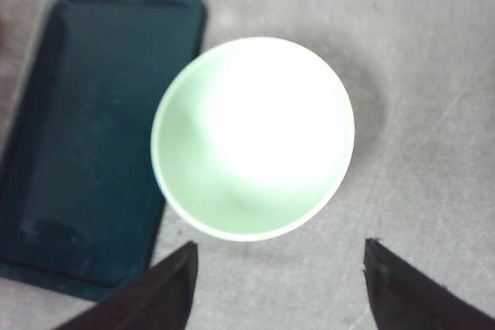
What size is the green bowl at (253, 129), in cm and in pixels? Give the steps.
Physical size ~ 13.8 cm
Edges: (177, 213), (327, 64)
Size in the image = sqrt((327 - 177)**2 + (213 - 64)**2) = 211 px
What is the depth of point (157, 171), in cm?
26.5
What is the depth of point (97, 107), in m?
0.345
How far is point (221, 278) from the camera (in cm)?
29.6
